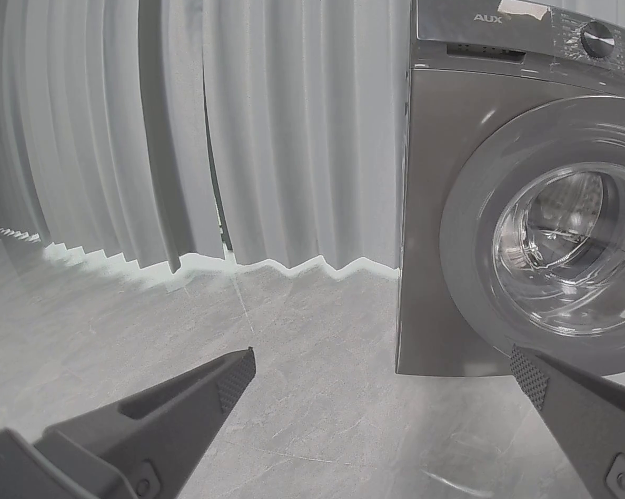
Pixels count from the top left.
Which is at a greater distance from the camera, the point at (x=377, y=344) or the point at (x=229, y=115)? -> the point at (x=229, y=115)
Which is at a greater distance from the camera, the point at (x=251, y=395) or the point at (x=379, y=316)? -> the point at (x=379, y=316)
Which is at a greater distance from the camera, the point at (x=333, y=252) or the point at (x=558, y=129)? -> the point at (x=333, y=252)
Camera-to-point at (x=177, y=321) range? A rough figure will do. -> 97 centimetres
